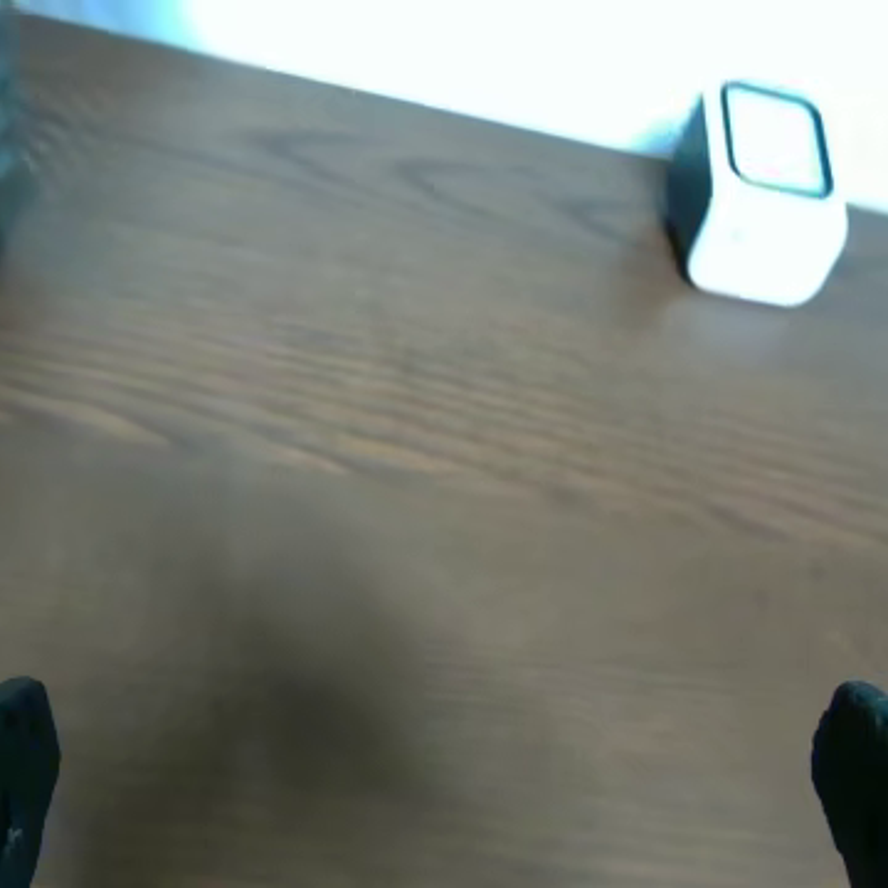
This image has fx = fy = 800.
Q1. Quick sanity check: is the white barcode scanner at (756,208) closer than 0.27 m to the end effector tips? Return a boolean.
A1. false

